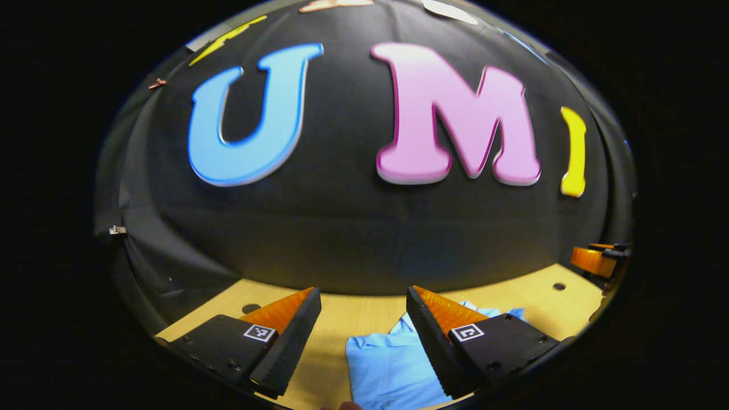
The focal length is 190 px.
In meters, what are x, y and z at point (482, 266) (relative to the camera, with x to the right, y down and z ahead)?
(0.260, 0.144, 0.323)

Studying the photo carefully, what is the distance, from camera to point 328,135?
0.25 metres

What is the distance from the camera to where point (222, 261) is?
35.7 centimetres

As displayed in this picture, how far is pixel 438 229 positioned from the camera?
0.30 meters

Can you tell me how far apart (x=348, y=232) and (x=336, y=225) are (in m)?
0.03

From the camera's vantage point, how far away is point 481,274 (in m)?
0.33

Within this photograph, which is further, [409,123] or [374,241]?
[374,241]

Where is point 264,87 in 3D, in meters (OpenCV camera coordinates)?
(-0.176, -0.243, 0.217)

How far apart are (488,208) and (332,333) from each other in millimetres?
420

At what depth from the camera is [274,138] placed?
0.807ft

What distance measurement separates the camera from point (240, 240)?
1.051ft

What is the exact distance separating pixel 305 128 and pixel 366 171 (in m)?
0.12

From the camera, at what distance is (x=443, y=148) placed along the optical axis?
0.812ft

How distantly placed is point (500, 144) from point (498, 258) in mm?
275

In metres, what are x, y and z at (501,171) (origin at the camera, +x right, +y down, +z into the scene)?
(0.244, -0.075, 0.251)

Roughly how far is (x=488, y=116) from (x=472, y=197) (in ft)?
0.57

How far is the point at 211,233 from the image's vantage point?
318 millimetres

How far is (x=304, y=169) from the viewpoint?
10.61 inches

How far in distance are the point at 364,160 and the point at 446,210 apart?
0.17 metres

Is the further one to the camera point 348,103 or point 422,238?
point 422,238
